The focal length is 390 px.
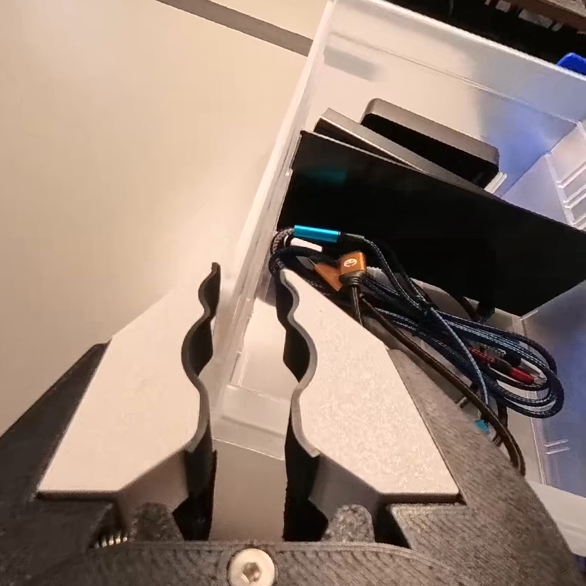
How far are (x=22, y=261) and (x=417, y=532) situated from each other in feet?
0.74

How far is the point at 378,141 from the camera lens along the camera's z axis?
0.27 m

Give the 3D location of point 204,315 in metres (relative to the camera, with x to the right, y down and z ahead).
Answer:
(-0.025, 0.006, 0.105)

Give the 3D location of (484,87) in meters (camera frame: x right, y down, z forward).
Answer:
(0.137, -0.149, 0.307)

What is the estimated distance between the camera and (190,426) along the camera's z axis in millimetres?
73

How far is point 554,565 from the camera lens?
5.9 cm

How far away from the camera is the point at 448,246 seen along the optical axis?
24.8 cm

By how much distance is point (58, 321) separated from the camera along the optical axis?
18.9 centimetres

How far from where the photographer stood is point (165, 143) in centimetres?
29.1

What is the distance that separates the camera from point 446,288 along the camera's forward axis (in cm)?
27.5

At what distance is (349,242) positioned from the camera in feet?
0.73

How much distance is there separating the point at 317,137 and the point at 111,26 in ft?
0.97

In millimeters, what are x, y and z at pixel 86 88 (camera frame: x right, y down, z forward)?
(-165, -162, 300)

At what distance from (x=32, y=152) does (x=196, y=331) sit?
0.23 m

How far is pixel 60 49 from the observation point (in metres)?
0.32
